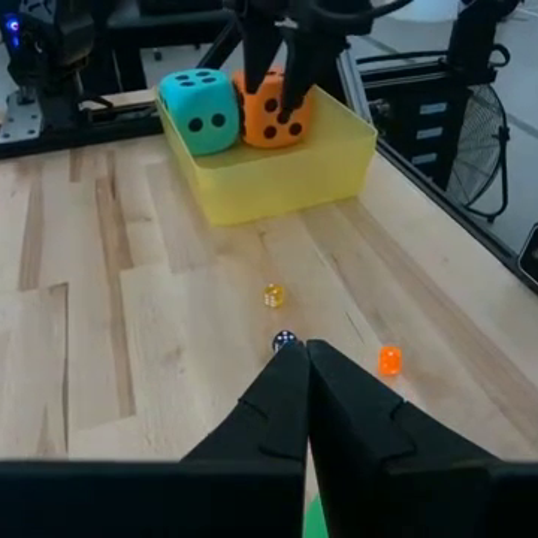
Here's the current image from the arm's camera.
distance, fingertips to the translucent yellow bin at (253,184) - 36 cm
